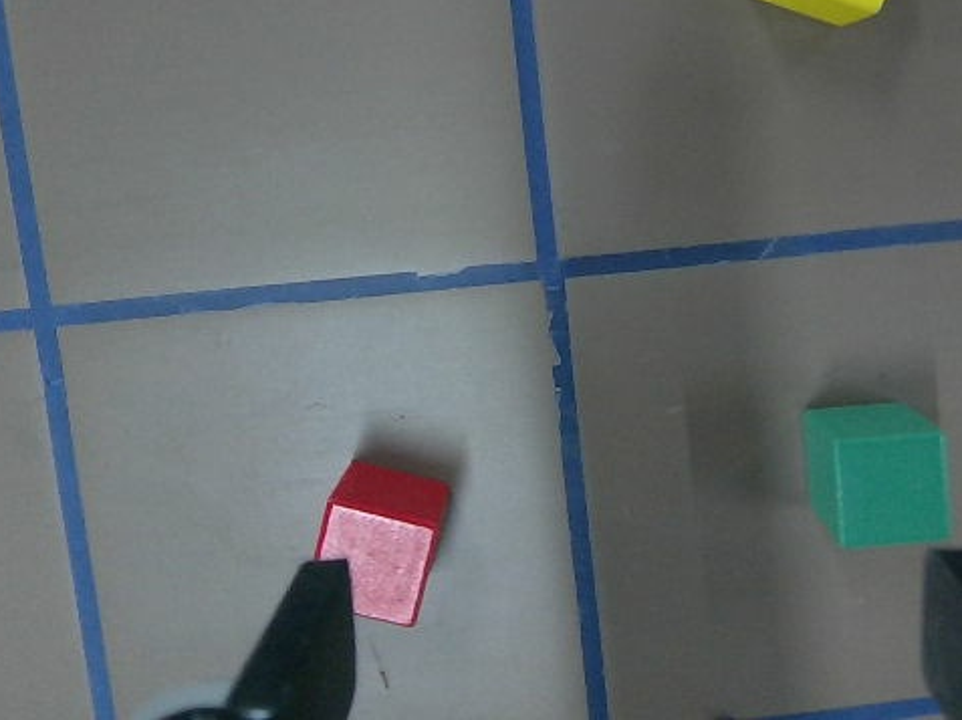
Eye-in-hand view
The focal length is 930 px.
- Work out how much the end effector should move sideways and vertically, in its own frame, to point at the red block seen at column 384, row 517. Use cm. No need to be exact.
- Go 9 cm to the left and 8 cm down.
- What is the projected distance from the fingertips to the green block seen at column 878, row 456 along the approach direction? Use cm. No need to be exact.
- That'd be 22 cm.
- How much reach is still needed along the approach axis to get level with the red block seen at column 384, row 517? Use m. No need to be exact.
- Around 0.22 m forward.
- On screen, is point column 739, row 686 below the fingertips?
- Yep.
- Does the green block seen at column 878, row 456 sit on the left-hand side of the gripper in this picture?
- nope
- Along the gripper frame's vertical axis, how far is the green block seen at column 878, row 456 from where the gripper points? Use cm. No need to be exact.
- Move the gripper 6 cm down.
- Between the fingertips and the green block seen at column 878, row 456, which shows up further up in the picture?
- In the picture, the green block seen at column 878, row 456 appears further up.
